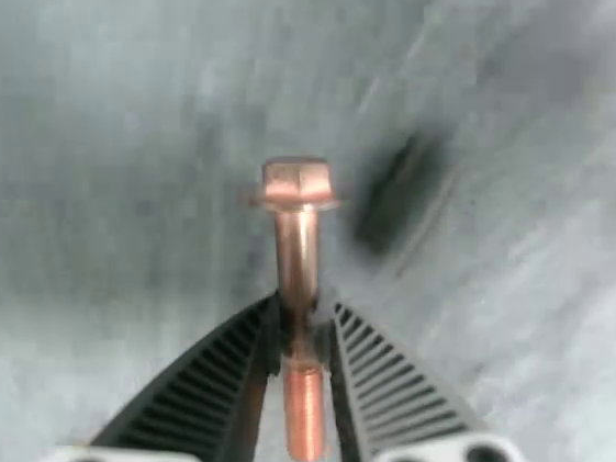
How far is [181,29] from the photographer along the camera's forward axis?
0.434ft

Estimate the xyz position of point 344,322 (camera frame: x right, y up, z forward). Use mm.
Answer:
(9, -22, 117)

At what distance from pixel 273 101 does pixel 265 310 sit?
5.7 cm

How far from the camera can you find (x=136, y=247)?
13.8cm

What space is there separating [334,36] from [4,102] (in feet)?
0.289

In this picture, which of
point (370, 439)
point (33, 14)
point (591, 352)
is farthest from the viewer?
point (591, 352)

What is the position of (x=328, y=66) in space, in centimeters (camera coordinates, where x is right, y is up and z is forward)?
(0.6, 4.5, 13.6)

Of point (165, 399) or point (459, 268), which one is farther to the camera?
point (459, 268)

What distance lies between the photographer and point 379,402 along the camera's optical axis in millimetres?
90

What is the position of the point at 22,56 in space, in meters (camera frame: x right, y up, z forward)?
(-0.074, 0.045, 0.130)

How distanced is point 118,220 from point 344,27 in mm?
81

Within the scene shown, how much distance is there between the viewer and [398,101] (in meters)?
0.139

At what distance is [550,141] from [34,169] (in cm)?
14.3

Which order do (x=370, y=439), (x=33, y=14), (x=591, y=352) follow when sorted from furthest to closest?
(x=591, y=352) → (x=33, y=14) → (x=370, y=439)

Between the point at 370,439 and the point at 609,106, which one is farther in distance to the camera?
the point at 609,106

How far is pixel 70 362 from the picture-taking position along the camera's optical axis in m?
0.139

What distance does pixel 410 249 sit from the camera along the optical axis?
143mm

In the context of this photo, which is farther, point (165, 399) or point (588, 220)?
point (588, 220)

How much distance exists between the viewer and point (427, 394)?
0.298 ft

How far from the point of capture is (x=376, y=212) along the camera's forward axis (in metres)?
0.141

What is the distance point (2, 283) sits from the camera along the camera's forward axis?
0.136m

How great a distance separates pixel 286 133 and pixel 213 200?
27 mm
